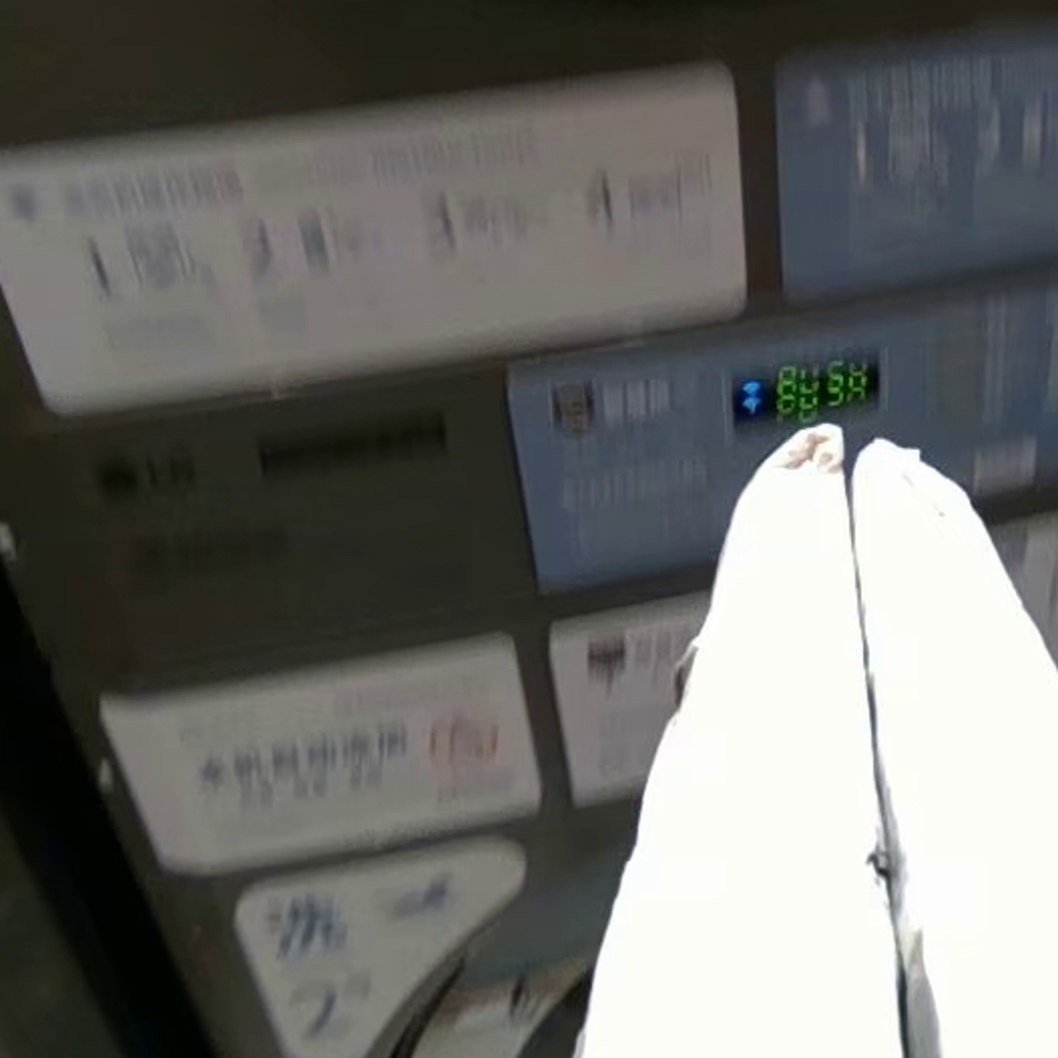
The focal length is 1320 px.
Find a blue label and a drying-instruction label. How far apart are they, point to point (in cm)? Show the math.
Blue label: pixel (988, 151), depth ≈ 55.7 cm
Drying-instruction label: pixel (284, 251), depth ≈ 49.9 cm
Difference in the image plane ≈ 28.5 cm
Depth difference = 55.7 - 49.9 = 5.8 cm
Total distance = √(difference in the image plane² + depth difference²) = √(28.5² + 5.8²) = 29.1 cm
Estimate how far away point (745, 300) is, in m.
0.560
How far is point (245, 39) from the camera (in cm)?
45.9
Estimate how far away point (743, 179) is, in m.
0.532
